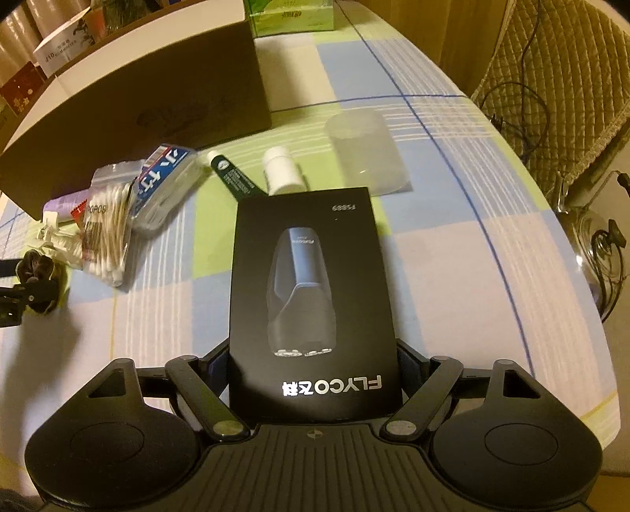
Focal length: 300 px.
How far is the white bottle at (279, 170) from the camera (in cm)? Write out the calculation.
Actual size ≈ 2.6 cm
Edges: (263, 174), (298, 167)
Apparent size = √((298 - 263)² + (174 - 167)²) = 36 px
Distance = focal length × actual size / apparent size = 300 × 2.6 / 36 = 21.7 cm
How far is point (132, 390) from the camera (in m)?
0.06
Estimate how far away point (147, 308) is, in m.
0.20
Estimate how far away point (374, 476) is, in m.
0.04
